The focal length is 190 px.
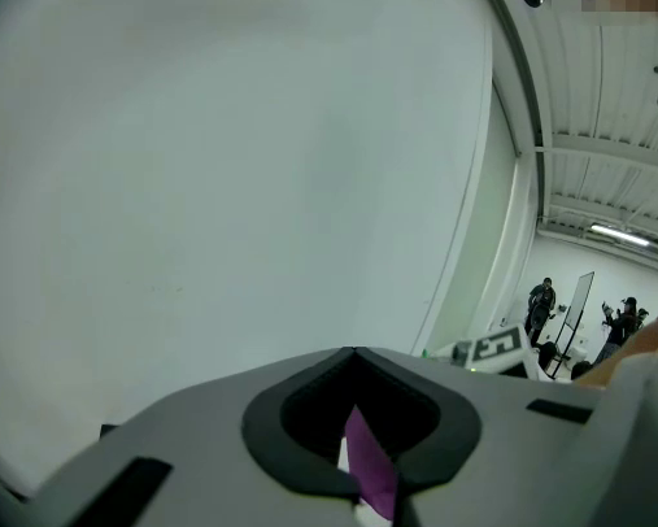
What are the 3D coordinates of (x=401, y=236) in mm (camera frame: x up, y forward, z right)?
(59, 413, 161)

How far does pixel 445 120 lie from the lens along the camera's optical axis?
1.251 feet

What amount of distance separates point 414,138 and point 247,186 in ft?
1.153

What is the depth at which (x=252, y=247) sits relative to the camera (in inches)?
10.30

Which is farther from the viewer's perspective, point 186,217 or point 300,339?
point 300,339

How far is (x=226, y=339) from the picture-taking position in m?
0.279

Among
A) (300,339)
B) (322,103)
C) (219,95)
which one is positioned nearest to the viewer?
(219,95)

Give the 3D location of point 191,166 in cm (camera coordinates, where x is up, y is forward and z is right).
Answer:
(11.0, 19.3, -16.3)

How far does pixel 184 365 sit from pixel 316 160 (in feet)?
1.205

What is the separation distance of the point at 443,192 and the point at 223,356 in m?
0.605

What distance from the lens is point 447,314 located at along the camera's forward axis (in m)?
1.273

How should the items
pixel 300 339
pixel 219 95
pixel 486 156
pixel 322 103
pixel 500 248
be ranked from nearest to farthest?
pixel 219 95
pixel 322 103
pixel 300 339
pixel 486 156
pixel 500 248

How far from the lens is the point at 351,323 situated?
0.410 m

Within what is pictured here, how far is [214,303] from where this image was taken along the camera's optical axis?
256 mm

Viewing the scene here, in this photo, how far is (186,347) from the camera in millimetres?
248

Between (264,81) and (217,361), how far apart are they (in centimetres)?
40.8

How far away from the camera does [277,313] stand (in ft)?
1.021

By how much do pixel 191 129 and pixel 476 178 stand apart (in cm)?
77.9

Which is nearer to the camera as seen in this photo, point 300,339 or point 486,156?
point 300,339

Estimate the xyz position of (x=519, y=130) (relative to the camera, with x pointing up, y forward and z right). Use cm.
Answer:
(134.8, 117.6, 189.0)

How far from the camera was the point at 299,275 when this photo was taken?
31.2 cm

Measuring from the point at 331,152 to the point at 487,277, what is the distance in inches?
87.82

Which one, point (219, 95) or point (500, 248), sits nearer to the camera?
point (219, 95)
